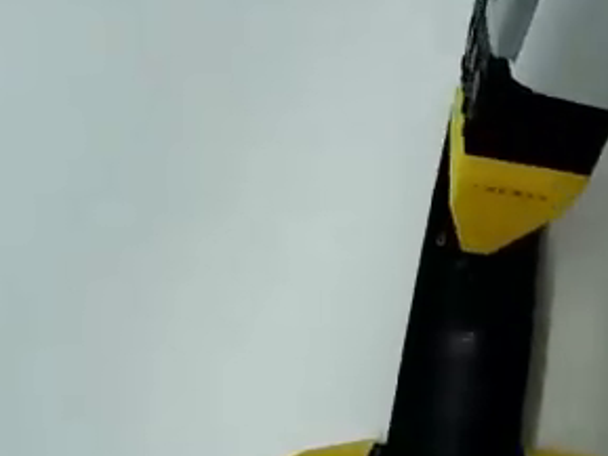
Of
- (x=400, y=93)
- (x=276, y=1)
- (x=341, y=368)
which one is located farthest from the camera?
(x=276, y=1)

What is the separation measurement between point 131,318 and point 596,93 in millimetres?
178

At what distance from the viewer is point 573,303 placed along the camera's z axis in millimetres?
124

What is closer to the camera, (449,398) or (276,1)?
(449,398)

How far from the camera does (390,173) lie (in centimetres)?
16.9

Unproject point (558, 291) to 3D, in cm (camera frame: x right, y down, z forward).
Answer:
(8.2, 2.2, 12.7)

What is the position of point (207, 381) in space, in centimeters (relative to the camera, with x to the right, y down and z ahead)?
(-3.8, 5.4, 15.4)

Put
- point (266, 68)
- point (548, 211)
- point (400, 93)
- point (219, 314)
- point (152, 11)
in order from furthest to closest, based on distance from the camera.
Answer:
point (152, 11)
point (266, 68)
point (400, 93)
point (219, 314)
point (548, 211)

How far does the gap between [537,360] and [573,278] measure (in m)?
0.03

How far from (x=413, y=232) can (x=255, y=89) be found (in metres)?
0.11

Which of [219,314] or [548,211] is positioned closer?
[548,211]

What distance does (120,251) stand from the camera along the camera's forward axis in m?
0.19

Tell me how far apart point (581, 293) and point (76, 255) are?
21.9cm

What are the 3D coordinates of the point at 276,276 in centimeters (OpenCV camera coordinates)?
(-1.0, 1.7, 16.4)

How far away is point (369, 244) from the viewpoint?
15.8 cm

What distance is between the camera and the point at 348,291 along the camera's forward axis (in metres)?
0.15

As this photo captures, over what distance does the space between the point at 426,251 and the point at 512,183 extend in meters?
0.06

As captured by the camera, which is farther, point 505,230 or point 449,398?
point 449,398

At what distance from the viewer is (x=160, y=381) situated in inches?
6.28

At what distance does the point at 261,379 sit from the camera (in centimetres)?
14.8

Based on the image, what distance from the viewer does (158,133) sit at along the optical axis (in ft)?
0.72

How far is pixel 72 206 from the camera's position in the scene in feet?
0.71

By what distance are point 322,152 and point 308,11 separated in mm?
104
